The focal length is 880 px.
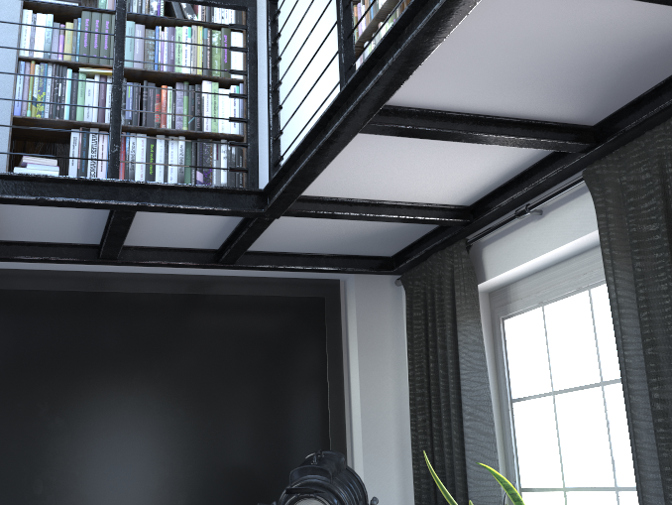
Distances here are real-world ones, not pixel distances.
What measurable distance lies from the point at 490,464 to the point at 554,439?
263 millimetres

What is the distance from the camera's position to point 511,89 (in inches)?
98.6

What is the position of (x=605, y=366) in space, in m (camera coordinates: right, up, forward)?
(0.94, -0.39, 3.10)

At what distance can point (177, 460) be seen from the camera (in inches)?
159

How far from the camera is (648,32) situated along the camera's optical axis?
7.18 ft

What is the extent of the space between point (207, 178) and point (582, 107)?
1.91m

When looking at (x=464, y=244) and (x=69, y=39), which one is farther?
(x=69, y=39)

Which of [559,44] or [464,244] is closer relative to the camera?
[559,44]

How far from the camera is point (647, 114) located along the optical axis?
2.54m

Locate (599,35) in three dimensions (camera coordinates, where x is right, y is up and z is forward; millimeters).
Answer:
(673, 553, 2194)

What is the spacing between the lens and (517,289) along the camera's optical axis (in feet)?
11.9

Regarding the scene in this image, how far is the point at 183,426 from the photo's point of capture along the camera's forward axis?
4.09 meters

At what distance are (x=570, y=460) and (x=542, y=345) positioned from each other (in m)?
0.44

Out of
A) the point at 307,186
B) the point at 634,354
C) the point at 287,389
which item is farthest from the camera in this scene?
the point at 287,389

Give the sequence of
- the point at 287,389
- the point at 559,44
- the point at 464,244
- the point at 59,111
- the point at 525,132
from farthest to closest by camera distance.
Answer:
the point at 287,389 > the point at 59,111 > the point at 464,244 > the point at 525,132 > the point at 559,44

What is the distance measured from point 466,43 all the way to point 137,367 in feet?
8.15

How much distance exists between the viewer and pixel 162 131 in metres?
3.98

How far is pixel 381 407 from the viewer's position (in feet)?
14.1

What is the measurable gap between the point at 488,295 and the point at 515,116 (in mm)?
1325

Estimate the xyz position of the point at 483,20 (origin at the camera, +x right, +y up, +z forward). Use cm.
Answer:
(36, 56, 210)

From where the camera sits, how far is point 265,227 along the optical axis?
3.57m

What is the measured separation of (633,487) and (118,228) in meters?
2.10

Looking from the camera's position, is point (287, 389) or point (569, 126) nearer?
point (569, 126)
